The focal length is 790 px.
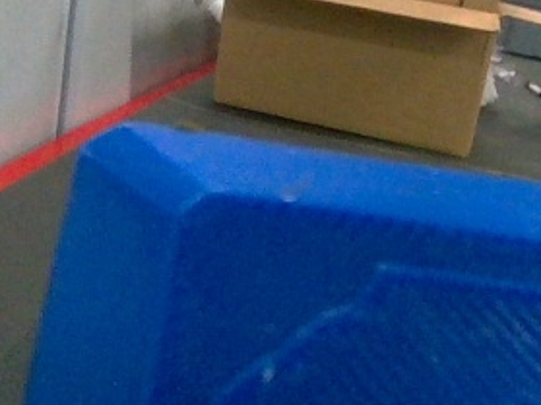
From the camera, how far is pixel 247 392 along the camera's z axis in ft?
0.232

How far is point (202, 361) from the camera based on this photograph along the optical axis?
69 millimetres

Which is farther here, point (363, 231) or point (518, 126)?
point (518, 126)

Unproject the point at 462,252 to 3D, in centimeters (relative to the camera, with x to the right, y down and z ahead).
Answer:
(1.8, 0.5, 7.6)

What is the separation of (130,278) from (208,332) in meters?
0.010

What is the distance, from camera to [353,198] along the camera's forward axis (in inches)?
2.95

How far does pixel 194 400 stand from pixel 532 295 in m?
0.033

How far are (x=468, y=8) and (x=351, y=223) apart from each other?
53.84 inches

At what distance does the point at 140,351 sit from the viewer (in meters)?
0.071

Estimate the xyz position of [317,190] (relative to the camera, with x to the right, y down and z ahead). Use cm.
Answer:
(0.4, -0.1, 7.4)

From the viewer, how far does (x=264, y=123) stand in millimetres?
1402

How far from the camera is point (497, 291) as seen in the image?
0.076m

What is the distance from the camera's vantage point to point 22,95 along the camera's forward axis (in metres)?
1.046

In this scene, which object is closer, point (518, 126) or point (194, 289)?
point (194, 289)

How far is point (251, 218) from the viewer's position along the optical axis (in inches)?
2.76

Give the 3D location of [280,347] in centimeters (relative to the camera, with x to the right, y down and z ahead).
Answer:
(0.1, 1.3, 7.1)

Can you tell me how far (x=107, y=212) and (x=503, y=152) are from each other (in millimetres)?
1485

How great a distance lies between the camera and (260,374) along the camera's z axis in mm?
71

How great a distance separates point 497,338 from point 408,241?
0.013 m
